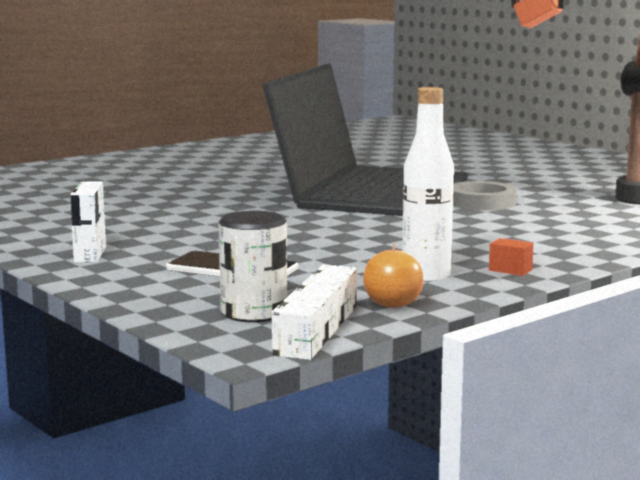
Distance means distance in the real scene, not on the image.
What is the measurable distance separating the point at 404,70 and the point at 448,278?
134.7 centimetres

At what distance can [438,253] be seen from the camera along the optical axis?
139.5cm

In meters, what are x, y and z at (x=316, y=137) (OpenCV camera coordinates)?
(-0.006, -0.170, 1.896)

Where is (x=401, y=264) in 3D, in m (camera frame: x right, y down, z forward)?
(0.091, 0.027, 1.269)

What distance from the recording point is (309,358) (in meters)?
1.14

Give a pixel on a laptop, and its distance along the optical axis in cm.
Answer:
(328, 149), 193.8 cm

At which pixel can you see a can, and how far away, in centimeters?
(252, 264), 122.6 centimeters

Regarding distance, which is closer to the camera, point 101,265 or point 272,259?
point 272,259

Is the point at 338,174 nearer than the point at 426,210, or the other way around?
the point at 426,210

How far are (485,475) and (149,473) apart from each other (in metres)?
1.94

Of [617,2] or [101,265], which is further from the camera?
[617,2]

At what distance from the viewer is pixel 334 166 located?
1.95m

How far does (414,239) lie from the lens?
1394 mm

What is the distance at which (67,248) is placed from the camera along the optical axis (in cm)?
154.8

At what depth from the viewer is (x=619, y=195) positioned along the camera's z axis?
5.963 feet

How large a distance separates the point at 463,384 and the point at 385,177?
114.4 centimetres

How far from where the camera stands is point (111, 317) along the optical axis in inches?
49.77

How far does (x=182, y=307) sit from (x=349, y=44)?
3.12 m

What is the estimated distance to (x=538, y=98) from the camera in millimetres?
2384
